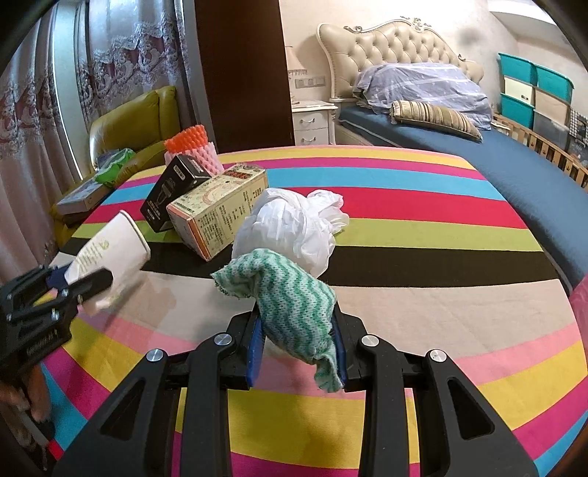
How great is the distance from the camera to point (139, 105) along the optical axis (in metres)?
1.07

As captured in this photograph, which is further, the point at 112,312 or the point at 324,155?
the point at 324,155

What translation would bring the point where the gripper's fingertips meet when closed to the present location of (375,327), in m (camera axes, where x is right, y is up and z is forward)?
(0.052, -0.021, 0.009)

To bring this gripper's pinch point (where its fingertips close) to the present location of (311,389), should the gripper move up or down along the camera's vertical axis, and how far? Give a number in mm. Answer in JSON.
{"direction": "down", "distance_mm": 50}

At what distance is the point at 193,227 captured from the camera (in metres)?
0.17

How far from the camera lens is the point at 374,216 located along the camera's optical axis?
0.741 ft

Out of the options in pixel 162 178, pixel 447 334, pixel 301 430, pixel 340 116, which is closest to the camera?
pixel 301 430

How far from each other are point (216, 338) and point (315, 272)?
0.08 m

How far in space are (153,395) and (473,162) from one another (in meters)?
1.03

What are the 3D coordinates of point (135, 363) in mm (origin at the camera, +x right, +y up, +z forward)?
(-125, -95, 123)

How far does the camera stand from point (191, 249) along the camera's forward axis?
21.5cm

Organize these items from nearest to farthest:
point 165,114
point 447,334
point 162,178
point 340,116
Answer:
point 447,334
point 162,178
point 165,114
point 340,116

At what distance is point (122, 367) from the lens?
0.391ft

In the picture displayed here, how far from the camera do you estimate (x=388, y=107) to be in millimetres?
1220

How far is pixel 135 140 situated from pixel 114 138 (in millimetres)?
200

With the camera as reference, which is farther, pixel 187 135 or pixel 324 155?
pixel 324 155

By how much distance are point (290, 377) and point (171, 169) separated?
8.53 inches

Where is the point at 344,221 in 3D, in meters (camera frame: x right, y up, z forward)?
(0.046, 0.019, 0.212)

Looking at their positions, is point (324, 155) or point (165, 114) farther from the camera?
point (165, 114)

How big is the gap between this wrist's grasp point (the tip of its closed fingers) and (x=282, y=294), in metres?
0.04

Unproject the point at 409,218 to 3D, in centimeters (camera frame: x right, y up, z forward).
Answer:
(12.0, 2.5, 21.8)

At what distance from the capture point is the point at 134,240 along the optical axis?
16.2 cm

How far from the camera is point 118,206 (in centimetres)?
34.5

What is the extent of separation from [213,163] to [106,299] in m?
0.20

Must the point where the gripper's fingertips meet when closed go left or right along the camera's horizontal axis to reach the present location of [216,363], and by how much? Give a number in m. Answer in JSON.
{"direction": "left", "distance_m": 0.027}

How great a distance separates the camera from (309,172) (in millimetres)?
318

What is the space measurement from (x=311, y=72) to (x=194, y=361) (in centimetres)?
206.7
